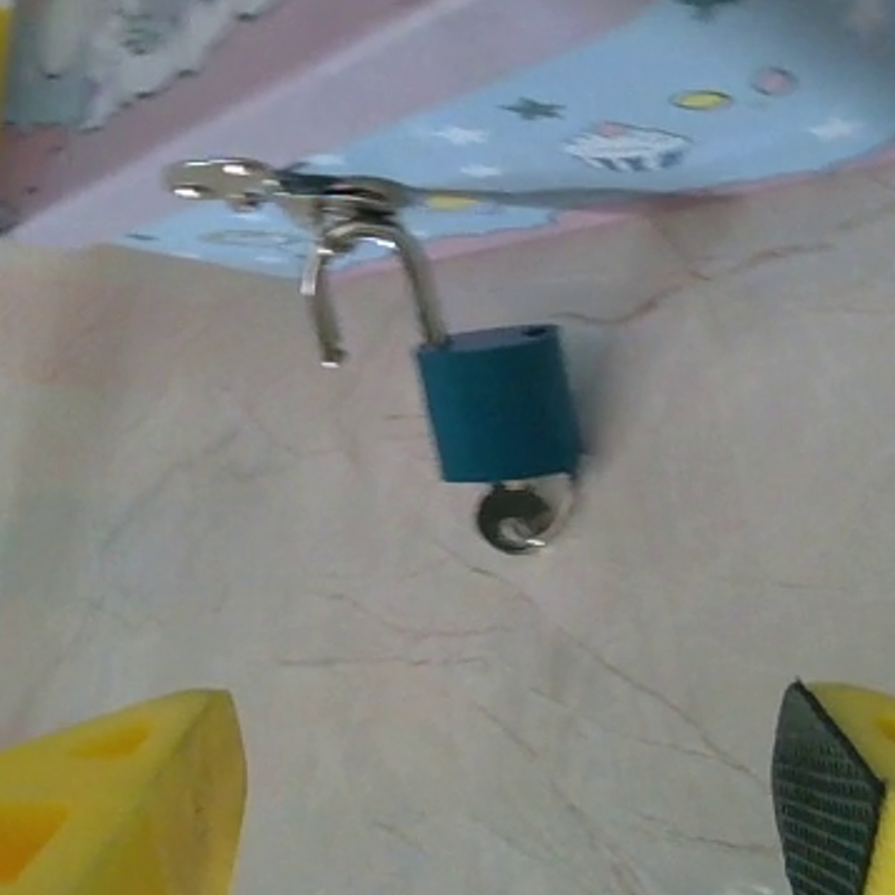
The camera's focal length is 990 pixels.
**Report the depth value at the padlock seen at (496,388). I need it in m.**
0.159 metres

